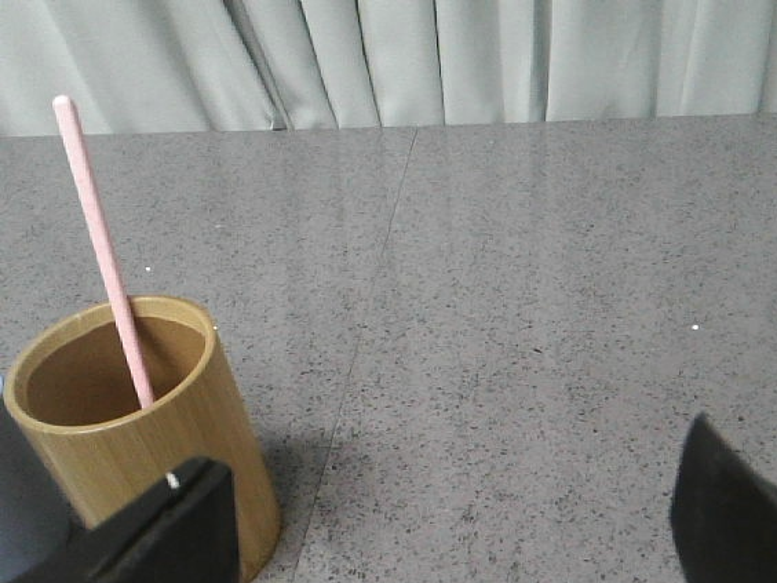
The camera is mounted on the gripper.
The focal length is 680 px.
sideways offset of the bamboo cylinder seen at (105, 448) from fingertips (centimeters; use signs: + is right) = -12.6
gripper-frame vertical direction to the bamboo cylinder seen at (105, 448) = down
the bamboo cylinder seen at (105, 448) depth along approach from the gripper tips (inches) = 4.7
